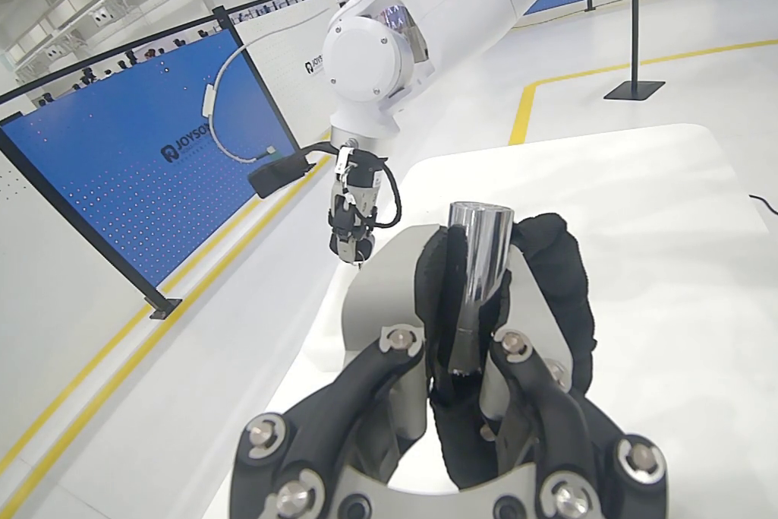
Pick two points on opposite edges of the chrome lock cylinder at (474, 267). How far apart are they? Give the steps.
Actual size ≈ 5.2 cm
Opposite edges: (463, 374), (482, 203)
Apparent size = √((482 − 463)² + (374 − 203)²) = 172 px
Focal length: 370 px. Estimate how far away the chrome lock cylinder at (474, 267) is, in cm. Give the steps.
Depth = focal length × actual size / apparent size = 370 × 5.2 / 172 = 11.2 cm
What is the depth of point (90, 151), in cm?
162.8
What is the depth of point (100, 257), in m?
1.752
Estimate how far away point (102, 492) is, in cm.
113.8
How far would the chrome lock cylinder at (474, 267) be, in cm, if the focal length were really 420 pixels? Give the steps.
Depth = focal length × actual size / apparent size = 420 × 5.2 / 172 = 12.7 cm
